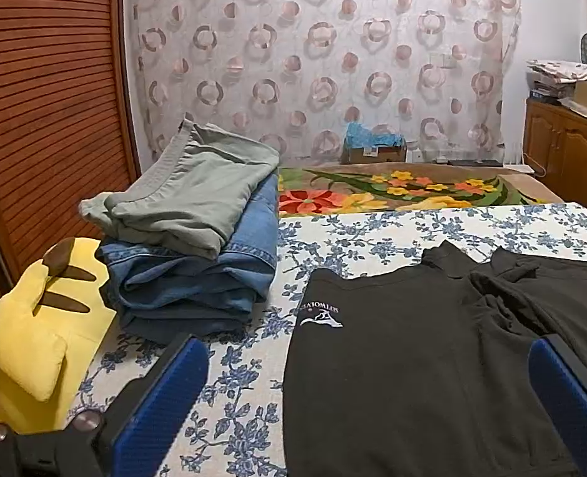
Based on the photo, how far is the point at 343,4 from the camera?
181.8 centimetres

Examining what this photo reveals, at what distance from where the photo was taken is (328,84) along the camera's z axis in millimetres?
2039

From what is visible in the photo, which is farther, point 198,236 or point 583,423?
point 198,236

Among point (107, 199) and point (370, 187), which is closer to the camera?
point (107, 199)

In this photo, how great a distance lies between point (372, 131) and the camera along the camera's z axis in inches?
84.32

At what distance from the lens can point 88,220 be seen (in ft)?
1.099

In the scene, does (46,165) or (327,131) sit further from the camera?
(327,131)

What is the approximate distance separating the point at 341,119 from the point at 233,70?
69.1 centimetres

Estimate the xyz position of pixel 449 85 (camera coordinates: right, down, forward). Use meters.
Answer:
(0.874, -0.889, 1.957)

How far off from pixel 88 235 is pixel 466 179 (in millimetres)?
1356

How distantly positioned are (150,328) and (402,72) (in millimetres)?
2060

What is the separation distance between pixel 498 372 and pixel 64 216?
102.2 cm

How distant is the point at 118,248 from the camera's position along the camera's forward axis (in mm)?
320

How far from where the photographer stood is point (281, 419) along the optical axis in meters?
0.264

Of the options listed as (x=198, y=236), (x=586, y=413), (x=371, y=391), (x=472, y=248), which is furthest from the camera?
(x=472, y=248)

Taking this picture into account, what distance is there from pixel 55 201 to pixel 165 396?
3.200 feet

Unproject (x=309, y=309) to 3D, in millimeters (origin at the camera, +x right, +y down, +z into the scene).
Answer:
(14, 65, 350)

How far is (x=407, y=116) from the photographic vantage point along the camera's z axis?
2.082m

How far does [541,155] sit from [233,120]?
6.063ft

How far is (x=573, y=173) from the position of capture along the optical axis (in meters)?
1.590

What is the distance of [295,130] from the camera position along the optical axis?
2172mm

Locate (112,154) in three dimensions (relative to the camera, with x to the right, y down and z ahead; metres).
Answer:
(-0.616, -0.269, 1.166)

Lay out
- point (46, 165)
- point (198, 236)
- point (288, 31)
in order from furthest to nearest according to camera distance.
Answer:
1. point (288, 31)
2. point (46, 165)
3. point (198, 236)
